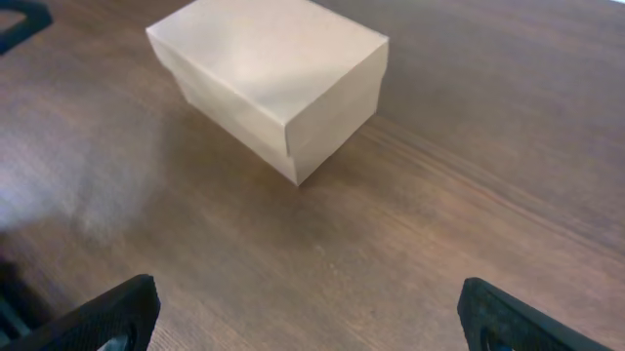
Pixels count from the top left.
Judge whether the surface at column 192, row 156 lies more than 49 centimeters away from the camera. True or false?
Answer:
False.
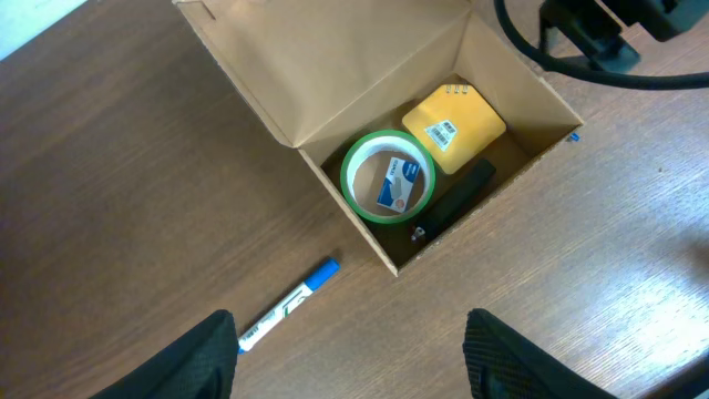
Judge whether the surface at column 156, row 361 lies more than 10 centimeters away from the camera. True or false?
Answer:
False.
